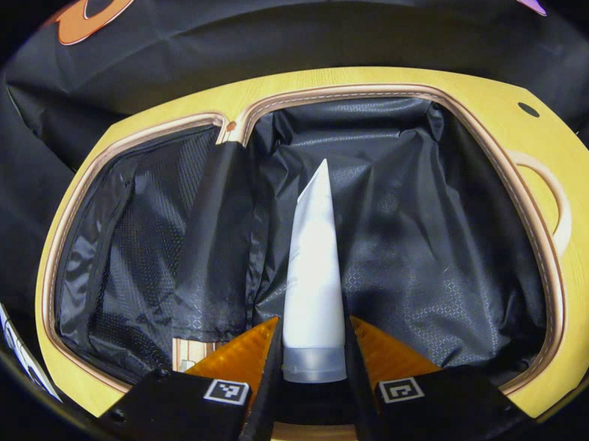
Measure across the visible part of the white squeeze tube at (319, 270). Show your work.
True size ≈ 3.3 cm
Edges: (287, 272), (339, 270)
Size in pixels = √((339 − 287)² + (272 − 270)²) = 52 px
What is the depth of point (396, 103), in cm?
20.6
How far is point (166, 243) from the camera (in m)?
0.155
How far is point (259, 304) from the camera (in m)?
0.158
